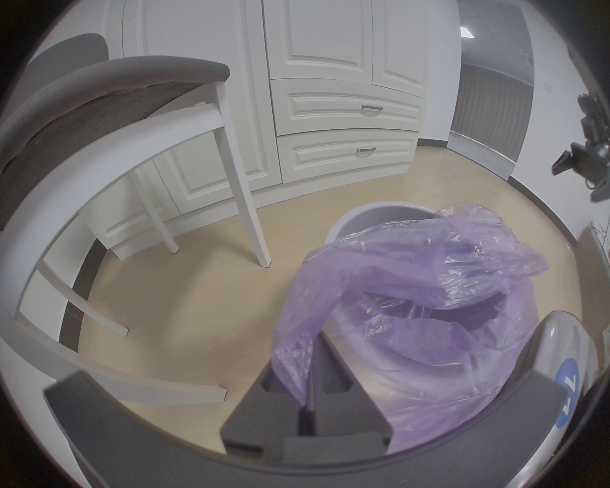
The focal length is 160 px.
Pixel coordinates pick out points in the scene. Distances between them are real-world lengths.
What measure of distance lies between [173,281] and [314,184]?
0.635 m

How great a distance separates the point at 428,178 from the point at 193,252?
1281 mm

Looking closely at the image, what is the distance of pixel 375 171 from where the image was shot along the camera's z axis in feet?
2.512

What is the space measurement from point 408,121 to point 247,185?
0.851 metres

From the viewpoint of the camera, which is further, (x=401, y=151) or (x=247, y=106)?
(x=401, y=151)

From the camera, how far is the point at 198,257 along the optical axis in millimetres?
484

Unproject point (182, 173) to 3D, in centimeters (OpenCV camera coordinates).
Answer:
(-39.4, -22.9, 42.7)

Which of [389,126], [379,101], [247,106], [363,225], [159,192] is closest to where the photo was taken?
[363,225]

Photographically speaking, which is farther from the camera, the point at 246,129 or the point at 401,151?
the point at 401,151

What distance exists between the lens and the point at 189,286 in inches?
16.11

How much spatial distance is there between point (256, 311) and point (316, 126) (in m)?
0.612

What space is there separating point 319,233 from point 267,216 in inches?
8.54

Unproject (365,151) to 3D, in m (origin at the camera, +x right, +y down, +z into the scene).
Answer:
(0.265, -0.409, 0.638)

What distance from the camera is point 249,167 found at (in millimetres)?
519

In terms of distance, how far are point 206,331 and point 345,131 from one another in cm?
78.9

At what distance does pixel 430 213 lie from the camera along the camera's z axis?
0.673ft

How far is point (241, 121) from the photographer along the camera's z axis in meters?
0.409

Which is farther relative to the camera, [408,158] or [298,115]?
[408,158]

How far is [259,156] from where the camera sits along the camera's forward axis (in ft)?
1.660

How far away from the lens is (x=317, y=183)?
685 mm

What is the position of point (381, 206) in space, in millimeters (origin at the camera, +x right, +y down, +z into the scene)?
(105, -53, 211)

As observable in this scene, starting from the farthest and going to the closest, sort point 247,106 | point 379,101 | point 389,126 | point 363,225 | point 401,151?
point 401,151, point 389,126, point 379,101, point 247,106, point 363,225

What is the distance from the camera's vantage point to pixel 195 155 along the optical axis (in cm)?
41.5
